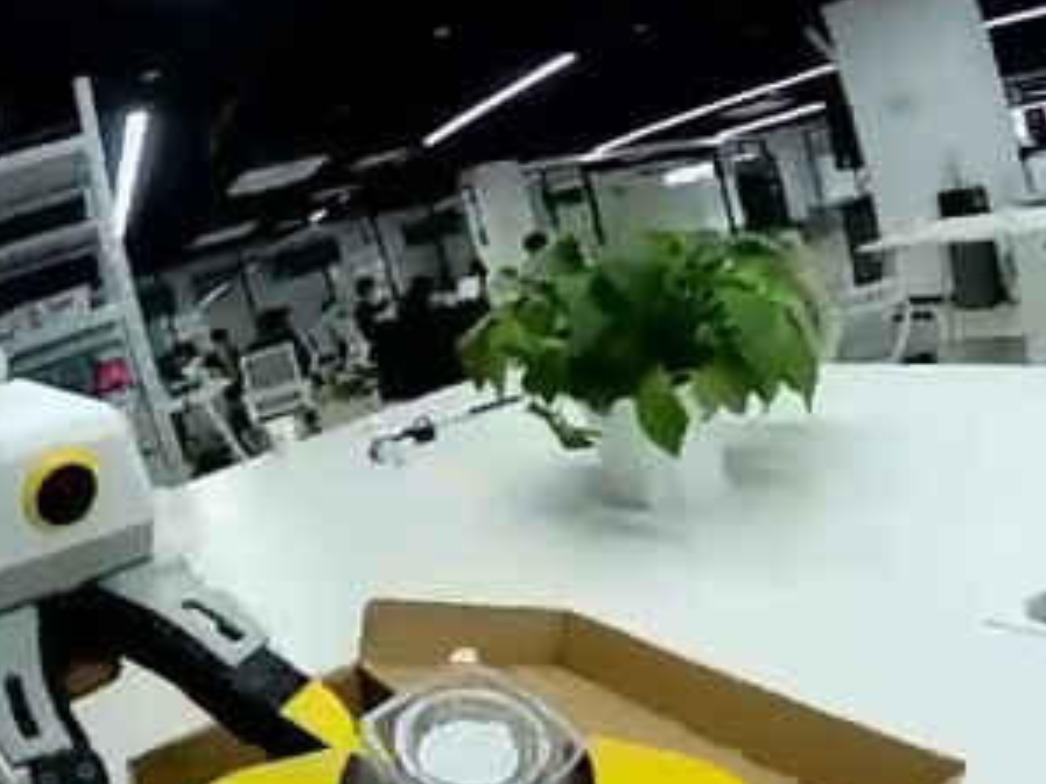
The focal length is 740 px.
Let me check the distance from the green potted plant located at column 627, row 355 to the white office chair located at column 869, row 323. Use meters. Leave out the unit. 2.507
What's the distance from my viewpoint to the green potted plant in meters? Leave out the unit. 0.675
